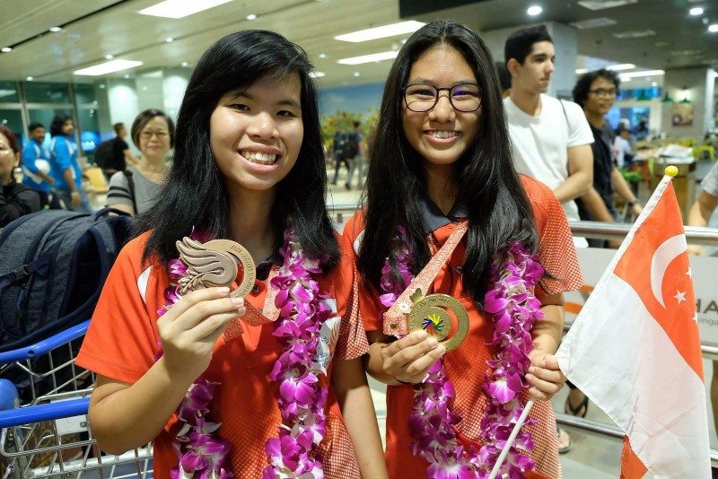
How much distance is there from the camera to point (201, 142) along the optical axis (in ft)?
3.98

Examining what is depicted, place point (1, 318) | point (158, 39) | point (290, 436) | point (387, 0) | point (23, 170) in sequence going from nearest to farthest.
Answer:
point (290, 436), point (1, 318), point (23, 170), point (387, 0), point (158, 39)

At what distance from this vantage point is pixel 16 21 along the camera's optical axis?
8.46 m

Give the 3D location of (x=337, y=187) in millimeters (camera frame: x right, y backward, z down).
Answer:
(-619, -15070, -1477)

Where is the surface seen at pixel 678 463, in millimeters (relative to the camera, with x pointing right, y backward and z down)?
(756, -1266, 529)

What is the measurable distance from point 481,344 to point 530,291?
0.62 feet

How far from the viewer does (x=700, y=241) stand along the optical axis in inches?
85.0

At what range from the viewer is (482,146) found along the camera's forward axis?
1.40 meters

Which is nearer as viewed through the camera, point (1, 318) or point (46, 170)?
point (1, 318)

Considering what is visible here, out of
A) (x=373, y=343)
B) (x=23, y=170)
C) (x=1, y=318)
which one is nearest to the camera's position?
(x=373, y=343)

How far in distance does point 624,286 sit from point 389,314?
57 cm

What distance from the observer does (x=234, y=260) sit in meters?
1.06

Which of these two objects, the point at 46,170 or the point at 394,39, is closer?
the point at 46,170

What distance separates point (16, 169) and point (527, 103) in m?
3.39

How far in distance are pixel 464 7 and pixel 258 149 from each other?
24.4 ft

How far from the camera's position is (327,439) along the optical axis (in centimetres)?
126

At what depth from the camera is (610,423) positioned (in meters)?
2.66

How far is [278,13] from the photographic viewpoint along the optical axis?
8.74 meters

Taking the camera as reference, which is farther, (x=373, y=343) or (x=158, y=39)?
(x=158, y=39)

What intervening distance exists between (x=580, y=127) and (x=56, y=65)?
47.7 feet

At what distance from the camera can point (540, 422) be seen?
1.46m

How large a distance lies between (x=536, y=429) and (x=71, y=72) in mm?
16862

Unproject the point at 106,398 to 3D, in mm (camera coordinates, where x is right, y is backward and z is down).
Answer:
(-517, -1096, 326)
